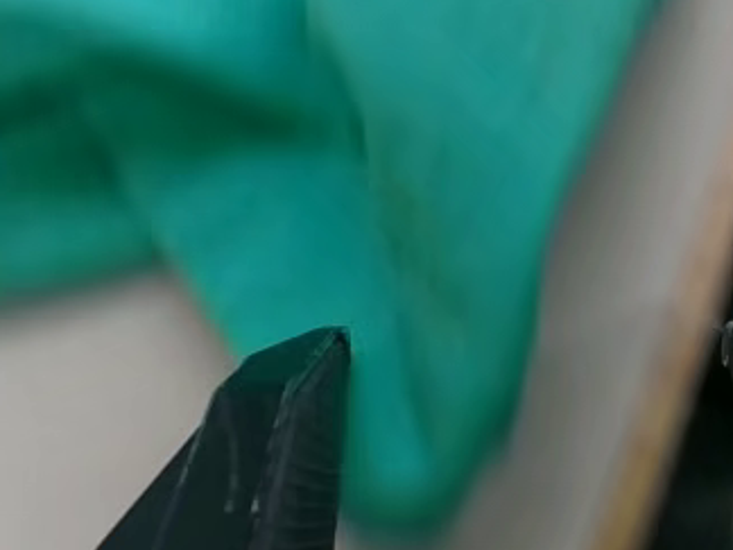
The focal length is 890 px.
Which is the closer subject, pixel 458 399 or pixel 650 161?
pixel 458 399

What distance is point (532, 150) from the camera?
96mm

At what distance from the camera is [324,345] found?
85mm

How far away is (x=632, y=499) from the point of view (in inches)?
4.61

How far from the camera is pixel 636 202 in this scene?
140mm

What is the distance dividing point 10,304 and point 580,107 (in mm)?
76

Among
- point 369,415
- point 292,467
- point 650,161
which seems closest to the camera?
point 292,467

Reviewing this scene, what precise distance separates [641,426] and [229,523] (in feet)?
0.242

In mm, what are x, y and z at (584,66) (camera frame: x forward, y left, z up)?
(98, -24, 23)

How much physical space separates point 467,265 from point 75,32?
0.186 feet

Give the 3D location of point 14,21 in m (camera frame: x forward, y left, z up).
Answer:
(0.111, 0.042, 0.031)

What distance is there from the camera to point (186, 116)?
11.6 centimetres

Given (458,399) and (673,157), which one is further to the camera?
(673,157)

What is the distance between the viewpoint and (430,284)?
0.097m

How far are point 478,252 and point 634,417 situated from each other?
0.150ft

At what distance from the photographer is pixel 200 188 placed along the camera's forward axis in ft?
0.379

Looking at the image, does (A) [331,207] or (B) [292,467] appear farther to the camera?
(A) [331,207]

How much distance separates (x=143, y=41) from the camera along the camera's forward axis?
0.111 meters

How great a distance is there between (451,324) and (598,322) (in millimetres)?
42

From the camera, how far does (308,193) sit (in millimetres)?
113

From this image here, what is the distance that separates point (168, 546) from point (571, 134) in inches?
2.35

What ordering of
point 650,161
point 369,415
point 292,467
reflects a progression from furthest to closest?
point 650,161 → point 369,415 → point 292,467

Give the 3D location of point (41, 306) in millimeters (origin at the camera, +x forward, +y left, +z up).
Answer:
(119, 42, -4)
